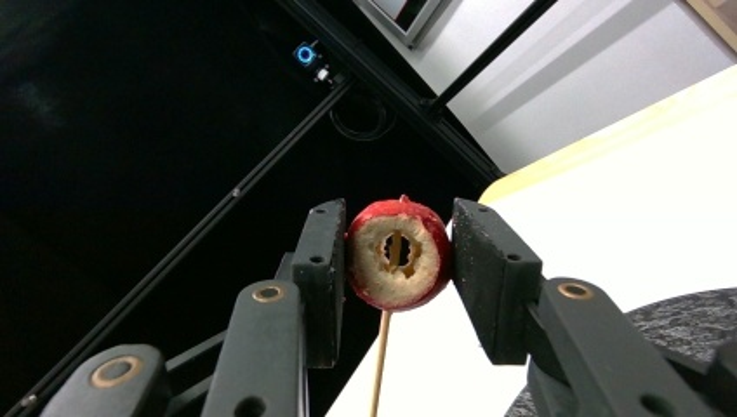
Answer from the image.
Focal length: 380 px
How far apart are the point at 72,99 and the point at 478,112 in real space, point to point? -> Approximately 59.8 inches
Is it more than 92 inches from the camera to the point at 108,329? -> No
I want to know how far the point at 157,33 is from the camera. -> Approximately 51.7 inches
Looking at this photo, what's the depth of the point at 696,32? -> Approximately 43.2 inches
